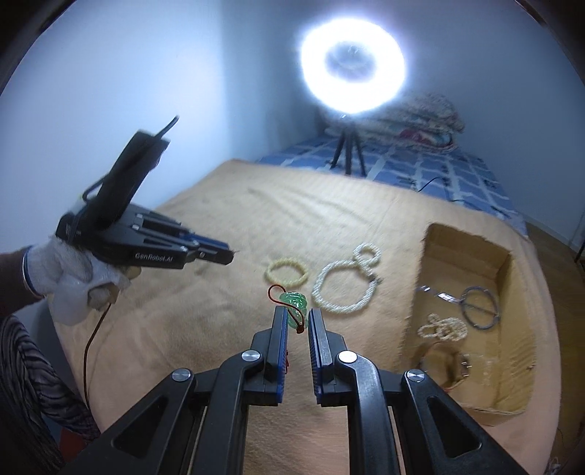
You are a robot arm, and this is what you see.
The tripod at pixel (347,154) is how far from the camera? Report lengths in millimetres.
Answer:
Approximately 569 millimetres.
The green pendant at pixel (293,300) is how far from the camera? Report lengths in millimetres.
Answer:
Approximately 140 millimetres.
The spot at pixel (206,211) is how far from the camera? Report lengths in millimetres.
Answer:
Approximately 490 millimetres.
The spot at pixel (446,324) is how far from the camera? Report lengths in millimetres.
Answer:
Approximately 223 millimetres.
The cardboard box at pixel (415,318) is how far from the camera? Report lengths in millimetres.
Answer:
Approximately 241 millimetres.
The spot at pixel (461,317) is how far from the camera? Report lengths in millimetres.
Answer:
Approximately 229 millimetres.
